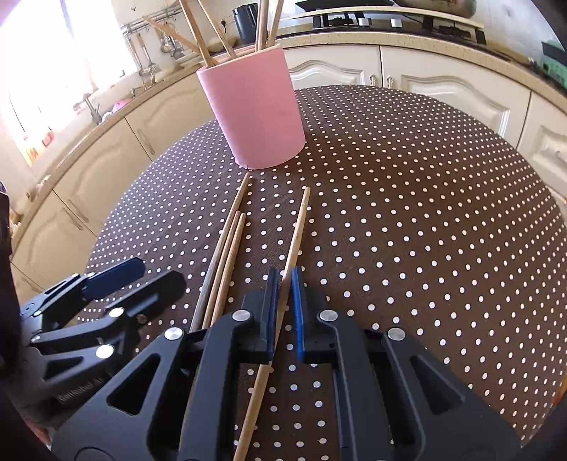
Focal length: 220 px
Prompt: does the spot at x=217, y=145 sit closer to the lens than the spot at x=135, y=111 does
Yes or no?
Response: Yes

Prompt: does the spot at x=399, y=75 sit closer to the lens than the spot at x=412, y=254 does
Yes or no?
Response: No

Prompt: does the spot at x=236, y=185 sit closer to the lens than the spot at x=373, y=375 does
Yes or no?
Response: No

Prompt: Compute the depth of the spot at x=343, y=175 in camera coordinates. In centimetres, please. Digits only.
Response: 18.1

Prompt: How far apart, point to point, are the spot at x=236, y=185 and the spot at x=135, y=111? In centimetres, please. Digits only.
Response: 84.6

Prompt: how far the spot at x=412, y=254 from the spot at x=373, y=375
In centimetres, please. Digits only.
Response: 9.5

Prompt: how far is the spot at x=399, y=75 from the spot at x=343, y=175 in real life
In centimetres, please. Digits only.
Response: 46.8

